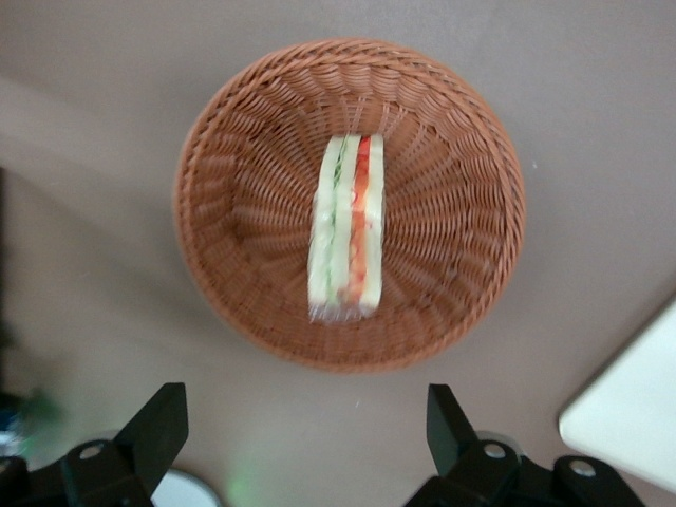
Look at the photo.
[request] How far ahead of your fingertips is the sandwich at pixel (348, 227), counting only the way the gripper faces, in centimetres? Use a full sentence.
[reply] The approach depth from the fingertips to the sandwich at pixel (348, 227) is about 14.4 cm.
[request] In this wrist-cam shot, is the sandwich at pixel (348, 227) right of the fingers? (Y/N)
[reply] Y
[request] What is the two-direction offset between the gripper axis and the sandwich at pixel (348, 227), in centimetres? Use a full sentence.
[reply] Aligning the claw with the sandwich at pixel (348, 227) in the end effector's frame takes 1.8 cm to the right and 5.2 cm up.
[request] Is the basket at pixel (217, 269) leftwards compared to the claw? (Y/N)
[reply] Y
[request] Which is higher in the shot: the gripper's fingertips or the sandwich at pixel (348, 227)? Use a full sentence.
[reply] In the shot, the sandwich at pixel (348, 227) appears higher than the gripper's fingertips.
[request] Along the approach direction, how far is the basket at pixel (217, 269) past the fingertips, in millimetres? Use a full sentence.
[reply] The forward offset of the basket at pixel (217, 269) from the gripper's fingertips along the gripper's pointing direction is 228 mm.
